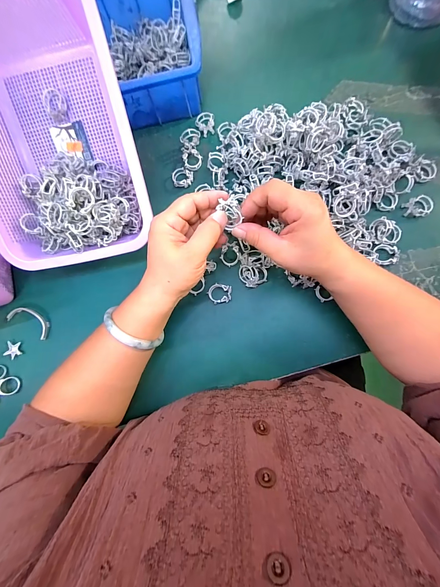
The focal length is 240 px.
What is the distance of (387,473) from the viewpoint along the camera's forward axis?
17.1 cm

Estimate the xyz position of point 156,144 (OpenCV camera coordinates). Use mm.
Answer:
(-96, -223, 362)

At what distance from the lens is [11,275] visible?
1.128 ft

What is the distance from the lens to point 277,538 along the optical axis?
0.15 meters

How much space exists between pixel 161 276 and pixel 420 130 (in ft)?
1.30

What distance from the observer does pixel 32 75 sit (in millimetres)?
292

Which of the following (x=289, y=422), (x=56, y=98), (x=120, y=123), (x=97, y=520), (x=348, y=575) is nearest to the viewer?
(x=348, y=575)

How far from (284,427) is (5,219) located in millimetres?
386

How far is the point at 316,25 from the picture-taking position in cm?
36.5

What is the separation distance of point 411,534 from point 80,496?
214 millimetres

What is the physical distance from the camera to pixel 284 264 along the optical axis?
230mm

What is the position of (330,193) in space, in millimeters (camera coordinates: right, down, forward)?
(138, -125, 303)

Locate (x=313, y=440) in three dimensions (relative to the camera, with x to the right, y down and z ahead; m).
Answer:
(0.076, 0.119, 0.195)

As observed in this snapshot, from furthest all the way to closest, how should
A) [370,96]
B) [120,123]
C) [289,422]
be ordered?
[370,96] > [120,123] > [289,422]

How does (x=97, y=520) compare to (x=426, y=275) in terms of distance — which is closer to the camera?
(x=97, y=520)

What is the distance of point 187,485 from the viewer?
6.58 inches

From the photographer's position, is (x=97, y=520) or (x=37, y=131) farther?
(x=37, y=131)

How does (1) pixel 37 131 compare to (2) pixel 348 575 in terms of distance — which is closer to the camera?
(2) pixel 348 575

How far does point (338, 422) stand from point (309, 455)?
0.04 m

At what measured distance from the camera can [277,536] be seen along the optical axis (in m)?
0.15

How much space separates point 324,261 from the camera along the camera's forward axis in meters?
0.22

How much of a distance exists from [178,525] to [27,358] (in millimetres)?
304

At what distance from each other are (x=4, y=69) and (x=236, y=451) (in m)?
0.49
